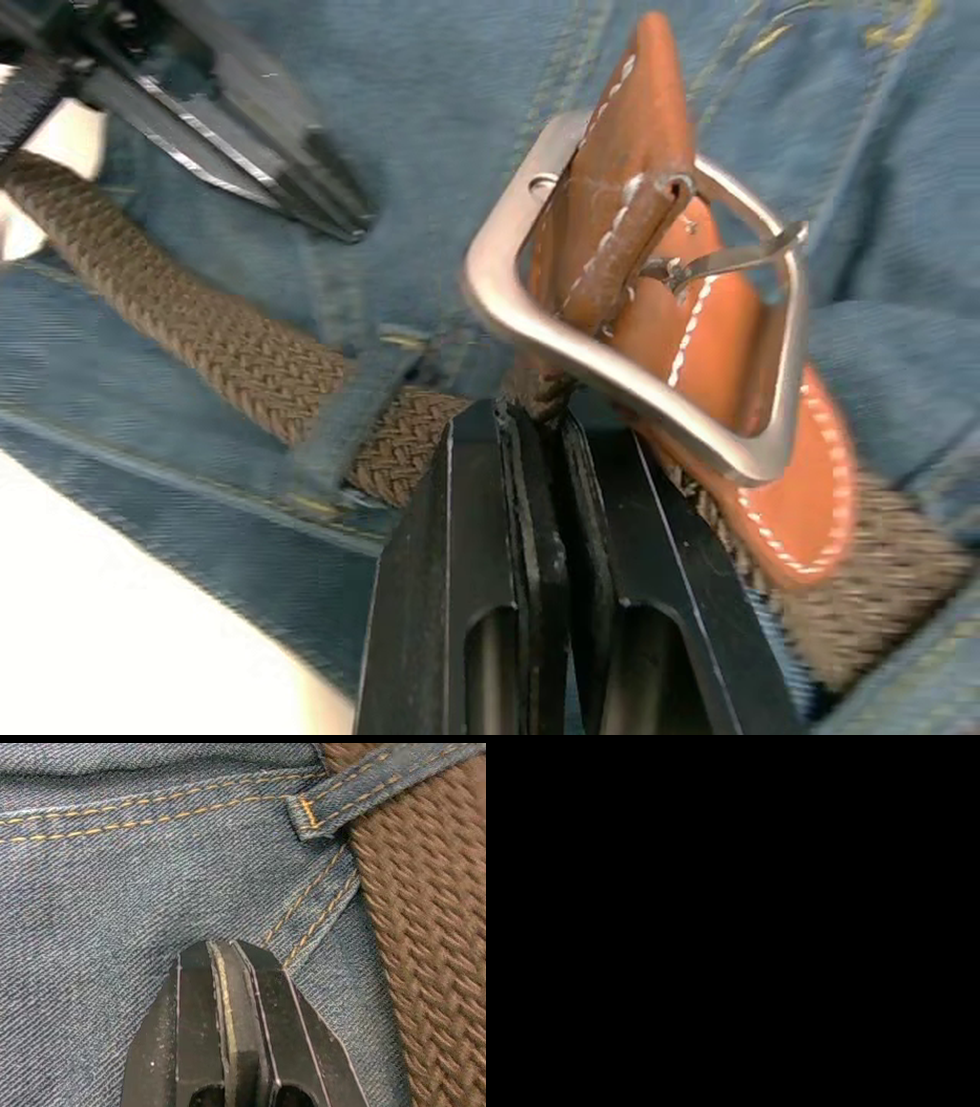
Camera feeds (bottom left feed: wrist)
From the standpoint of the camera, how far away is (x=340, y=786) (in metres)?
0.101

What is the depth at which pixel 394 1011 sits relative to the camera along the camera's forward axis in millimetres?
95

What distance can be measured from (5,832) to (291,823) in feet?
0.223

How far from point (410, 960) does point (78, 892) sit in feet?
0.255

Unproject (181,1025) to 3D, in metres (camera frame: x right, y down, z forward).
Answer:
(-0.009, 0.016, 0.063)

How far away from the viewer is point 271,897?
0.101 meters

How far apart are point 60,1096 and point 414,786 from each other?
104 mm

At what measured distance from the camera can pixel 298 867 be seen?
103 mm

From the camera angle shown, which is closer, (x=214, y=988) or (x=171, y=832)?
(x=214, y=988)

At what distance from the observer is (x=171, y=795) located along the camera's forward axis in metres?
0.101

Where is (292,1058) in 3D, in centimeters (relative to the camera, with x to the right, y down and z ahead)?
(0.7, 2.0, 6.1)

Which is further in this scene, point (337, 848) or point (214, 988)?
point (337, 848)

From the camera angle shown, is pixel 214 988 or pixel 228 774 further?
pixel 228 774

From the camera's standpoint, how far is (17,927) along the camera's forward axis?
86mm

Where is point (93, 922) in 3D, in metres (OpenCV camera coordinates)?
(-0.034, -0.001, 0.091)

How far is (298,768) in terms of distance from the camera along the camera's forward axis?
0.356 feet

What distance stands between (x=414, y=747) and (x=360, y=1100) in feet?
0.264

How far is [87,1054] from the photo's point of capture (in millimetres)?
83

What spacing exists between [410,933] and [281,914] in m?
0.030

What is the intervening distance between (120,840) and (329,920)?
0.054 m

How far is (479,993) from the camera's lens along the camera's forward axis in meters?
0.089
